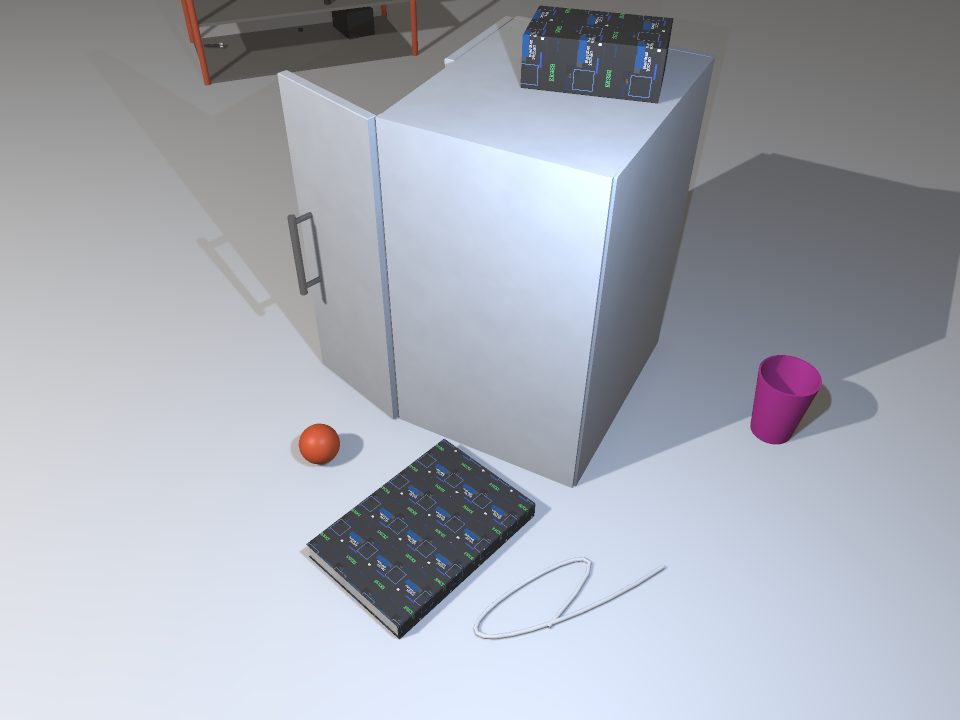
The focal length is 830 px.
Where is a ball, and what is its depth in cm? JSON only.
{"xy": [319, 443], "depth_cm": 113.3}
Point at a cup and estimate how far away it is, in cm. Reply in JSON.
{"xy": [780, 407], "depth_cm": 114.7}
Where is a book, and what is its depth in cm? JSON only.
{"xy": [420, 535], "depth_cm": 104.9}
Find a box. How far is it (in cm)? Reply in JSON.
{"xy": [595, 53], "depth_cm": 93.1}
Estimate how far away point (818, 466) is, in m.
1.176
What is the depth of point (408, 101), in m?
0.949
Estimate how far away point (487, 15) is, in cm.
248.4
